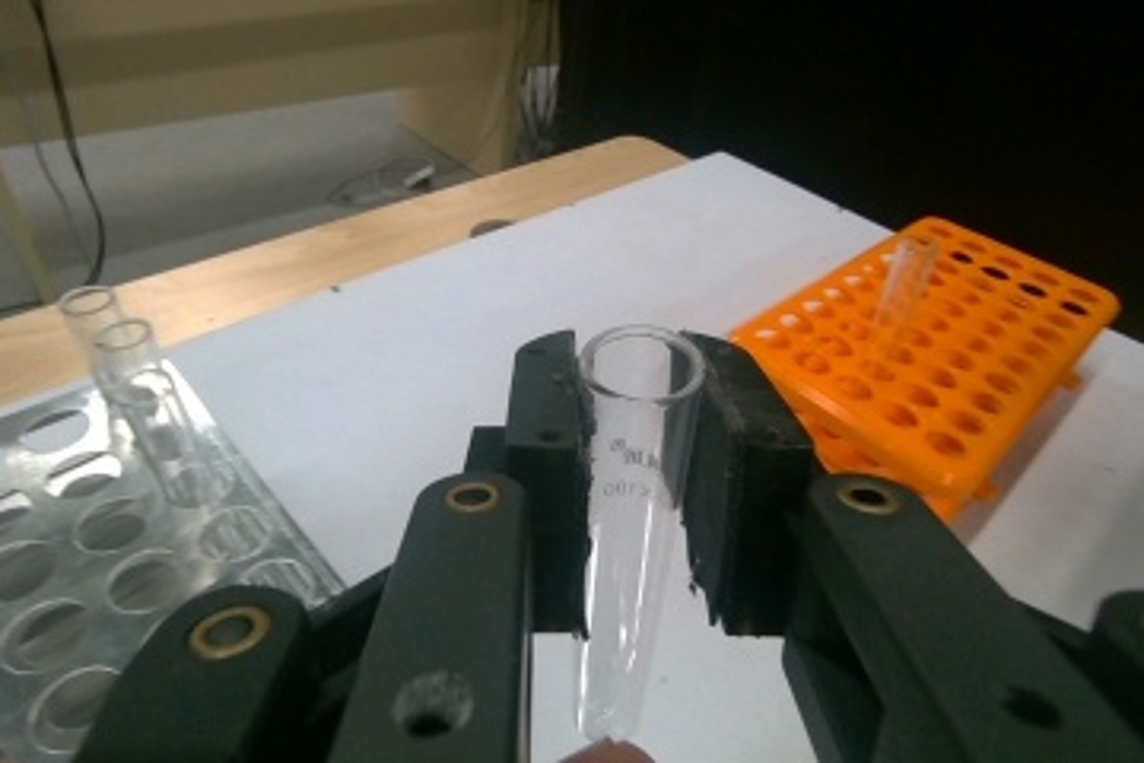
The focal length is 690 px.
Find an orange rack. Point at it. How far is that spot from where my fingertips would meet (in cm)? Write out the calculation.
Where the fingertips would meet: at (614, 427), depth ≈ 11.4 cm
Orange rack: at (913, 395), depth ≈ 32.3 cm
Ahead = object depth − fingertip depth = 32.3 − 11.4 = 20.9 cm
Right of the fingertips ≈ 15.9 cm
Down from the fingertips ≈ -0.1 cm
Total distance = √(ahead² + right² + down²) = √(20.9² + 15.9² + (-0.1)²) = 26.3 cm
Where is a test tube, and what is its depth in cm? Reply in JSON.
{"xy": [643, 364], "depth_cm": 10.2}
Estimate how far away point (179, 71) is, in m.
1.34
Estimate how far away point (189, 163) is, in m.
1.98
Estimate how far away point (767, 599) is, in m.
0.09
